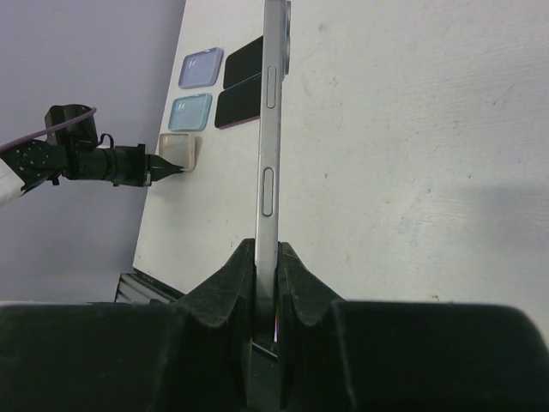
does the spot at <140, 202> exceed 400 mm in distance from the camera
yes
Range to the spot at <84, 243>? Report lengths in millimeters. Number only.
769
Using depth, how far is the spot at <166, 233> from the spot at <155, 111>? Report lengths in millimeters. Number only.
350
